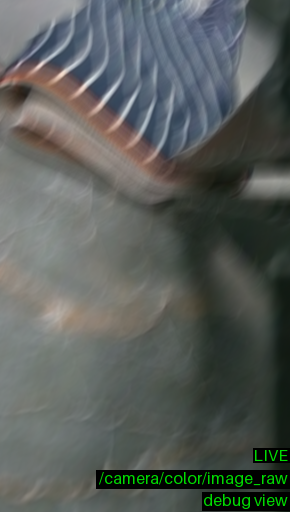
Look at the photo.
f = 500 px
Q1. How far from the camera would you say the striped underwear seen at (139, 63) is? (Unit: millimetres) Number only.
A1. 187

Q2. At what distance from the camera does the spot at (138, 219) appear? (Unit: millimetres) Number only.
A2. 140

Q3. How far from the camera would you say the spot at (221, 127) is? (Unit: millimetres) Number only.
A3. 98

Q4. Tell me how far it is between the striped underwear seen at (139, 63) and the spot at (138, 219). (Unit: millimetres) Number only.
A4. 81

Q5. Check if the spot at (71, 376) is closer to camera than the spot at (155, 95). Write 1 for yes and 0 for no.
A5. 1

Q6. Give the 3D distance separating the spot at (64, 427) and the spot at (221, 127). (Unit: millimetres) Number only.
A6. 62

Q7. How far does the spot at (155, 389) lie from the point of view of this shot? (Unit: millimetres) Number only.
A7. 100

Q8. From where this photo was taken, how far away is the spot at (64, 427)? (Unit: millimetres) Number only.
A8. 86

